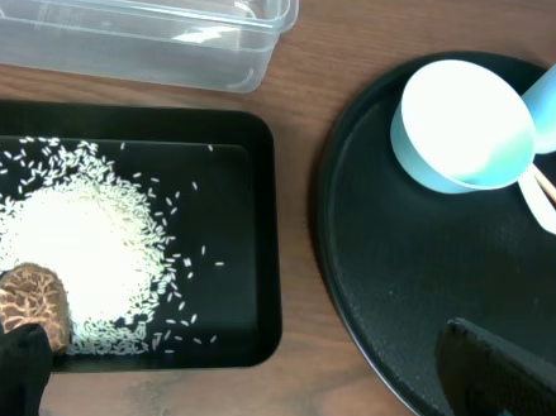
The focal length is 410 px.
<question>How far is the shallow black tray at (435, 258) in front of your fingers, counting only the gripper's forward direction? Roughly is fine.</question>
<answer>214 mm.</answer>
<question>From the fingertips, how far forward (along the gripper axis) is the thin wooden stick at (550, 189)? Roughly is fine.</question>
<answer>270 mm.</answer>
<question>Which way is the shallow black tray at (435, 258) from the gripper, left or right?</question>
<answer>Right.</answer>
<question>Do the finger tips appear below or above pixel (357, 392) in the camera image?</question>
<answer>Above.</answer>
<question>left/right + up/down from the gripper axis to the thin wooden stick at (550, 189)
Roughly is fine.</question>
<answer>Right by 280 mm, down by 85 mm.</answer>
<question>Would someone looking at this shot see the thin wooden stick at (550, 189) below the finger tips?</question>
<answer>No.</answer>
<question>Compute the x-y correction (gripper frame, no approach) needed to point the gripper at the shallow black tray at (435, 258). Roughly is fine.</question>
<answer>Right by 158 mm, down by 124 mm.</answer>
